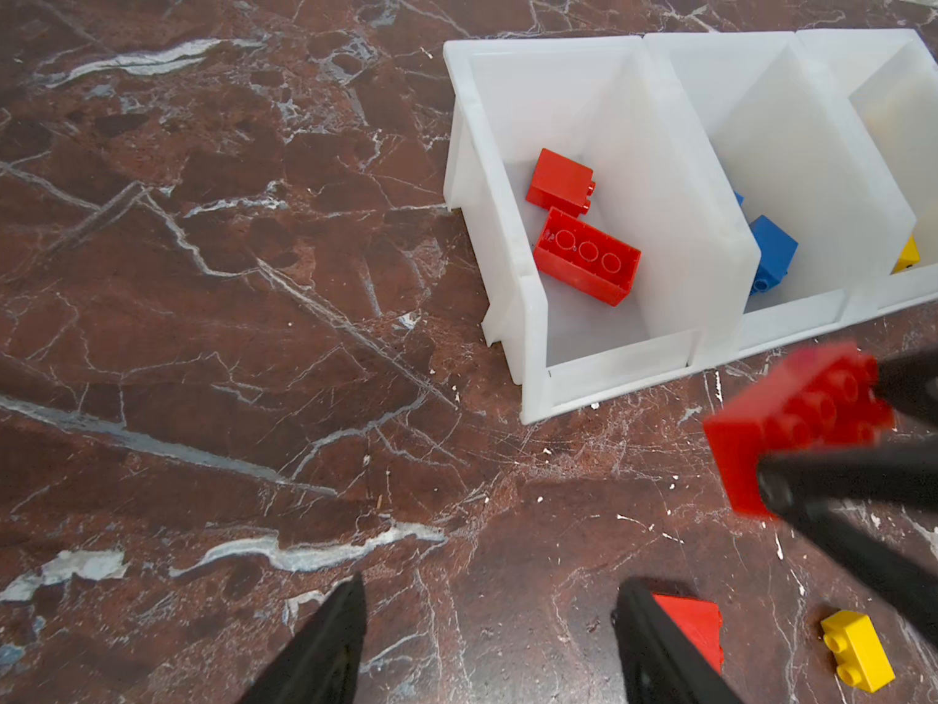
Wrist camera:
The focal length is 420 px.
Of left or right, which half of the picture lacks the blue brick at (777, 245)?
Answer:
left
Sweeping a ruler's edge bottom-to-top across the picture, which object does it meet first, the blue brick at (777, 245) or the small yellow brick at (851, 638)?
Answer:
the small yellow brick
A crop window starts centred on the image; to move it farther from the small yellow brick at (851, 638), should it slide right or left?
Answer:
left
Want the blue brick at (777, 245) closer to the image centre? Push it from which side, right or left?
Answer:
right
